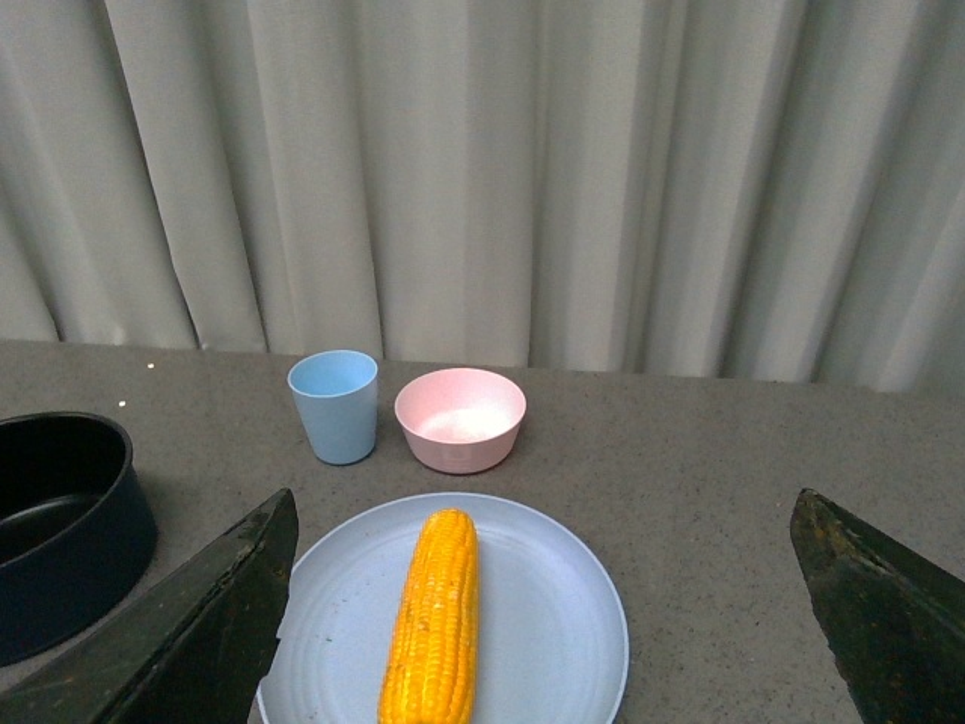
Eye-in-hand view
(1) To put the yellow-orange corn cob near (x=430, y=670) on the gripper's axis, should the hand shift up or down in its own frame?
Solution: Down
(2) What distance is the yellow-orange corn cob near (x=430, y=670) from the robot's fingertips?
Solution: Approx. 26.1 cm
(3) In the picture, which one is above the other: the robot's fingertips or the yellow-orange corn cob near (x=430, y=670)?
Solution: The robot's fingertips
